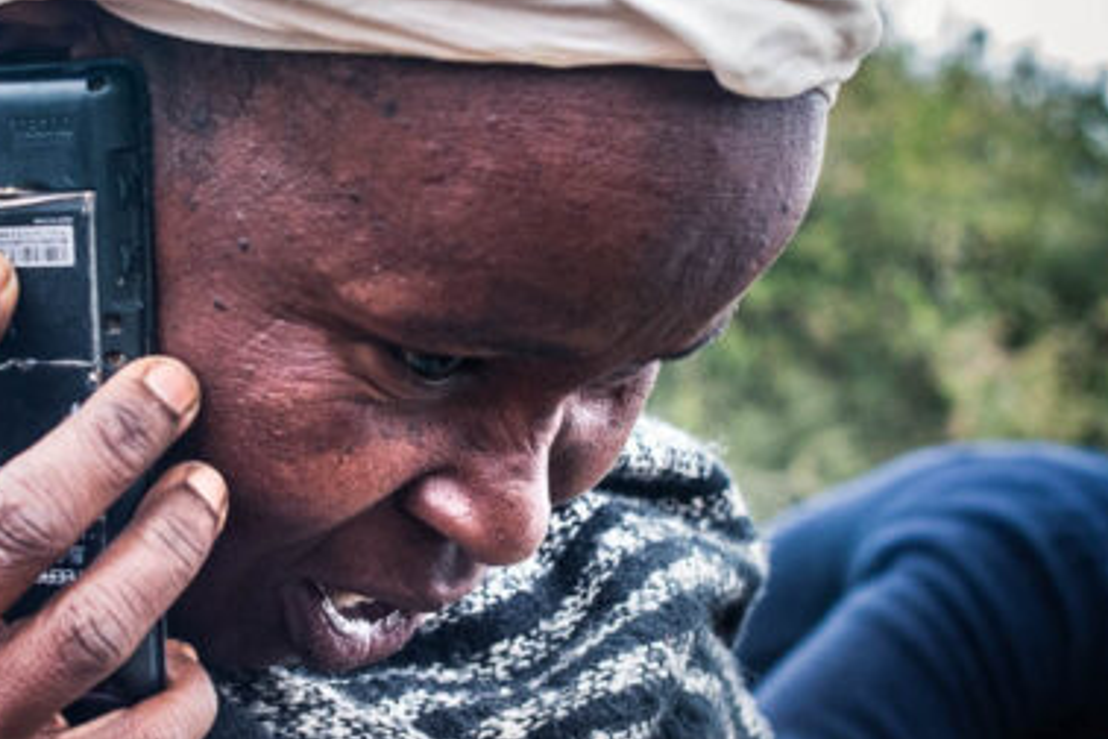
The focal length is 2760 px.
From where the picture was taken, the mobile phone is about twenty-six inches away.
